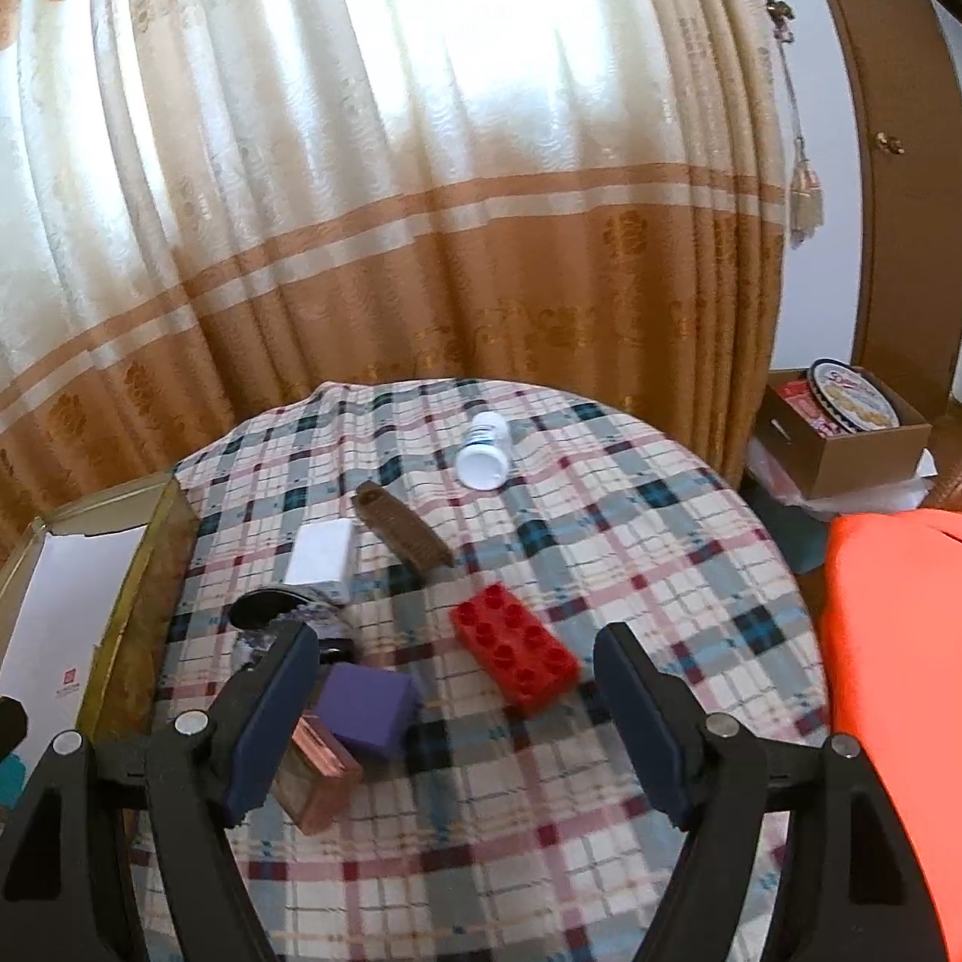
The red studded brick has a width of 3.3 cm.
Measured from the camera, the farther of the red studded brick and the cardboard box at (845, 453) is the cardboard box.
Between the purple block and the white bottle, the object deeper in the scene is the white bottle.
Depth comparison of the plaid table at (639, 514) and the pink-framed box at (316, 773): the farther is the plaid table.
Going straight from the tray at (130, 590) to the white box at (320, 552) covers 12.6 cm.
